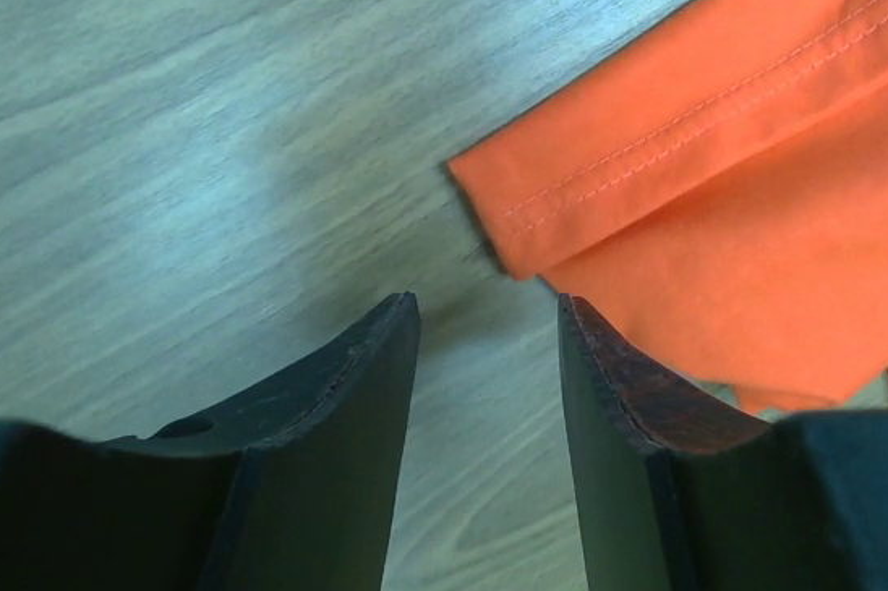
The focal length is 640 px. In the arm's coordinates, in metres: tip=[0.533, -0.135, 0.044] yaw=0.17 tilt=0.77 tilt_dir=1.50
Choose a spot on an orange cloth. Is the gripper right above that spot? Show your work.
Orange cloth: at (778, 188)
Spot straight below the gripper: (470, 283)
Gap right in the image ≈ 0.076 m
Gap up in the image ≈ 0.025 m
Image right, in the arm's axes = (cos(yaw), sin(yaw)) = (cos(0.17), sin(0.17)) = (0.986, 0.169)
Image up, in the arm's axes = (-sin(yaw), cos(yaw)) = (-0.169, 0.986)
Move = gap right × image right + gap up × image up = 0.076 × (0.986, 0.169) + 0.025 × (-0.169, 0.986) = (0.071, 0.037) m
Goal = tip + move = (0.533, -0.135) + (0.071, 0.037) = (0.604, -0.098) m
Length of the move = √(0.071² + 0.037²) = 0.080 m
Lined up (within 0.02 m)? 0.080 ≥ 0.02, so no
